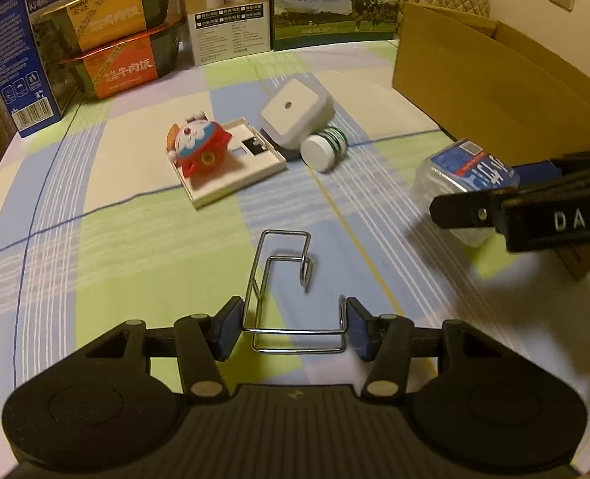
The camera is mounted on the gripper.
the depth at the white wall plate at (x=238, y=164) (m)? Reply in plain English. Answer: By my estimate, the white wall plate at (x=238, y=164) is 0.257 m from the camera.
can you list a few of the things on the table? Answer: a bent wire piece, a small figure, a white rounded block, a small bottle, a cardboard box and some packages
Is the gap between the camera and the small white bottle at (x=324, y=148) smaller than 0.33 m? Write 1 for yes and 0 for no. Answer: 1
which one closer to camera, pixel (x=482, y=9) or the checked cloth at (x=142, y=233)? Reply in plain English. Answer: Measured from the camera, the closer of pixel (x=482, y=9) and the checked cloth at (x=142, y=233) is the checked cloth at (x=142, y=233).
Estimate the camera's range to the white square plug at (x=296, y=112). I need it in m. Reply in plain English. Answer: From the viewpoint of this photo, the white square plug at (x=296, y=112) is 0.244 m away.
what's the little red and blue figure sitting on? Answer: a flat white square piece
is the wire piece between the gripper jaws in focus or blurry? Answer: it's in focus and easy to make out.
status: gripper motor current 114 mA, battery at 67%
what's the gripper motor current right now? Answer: 114 mA
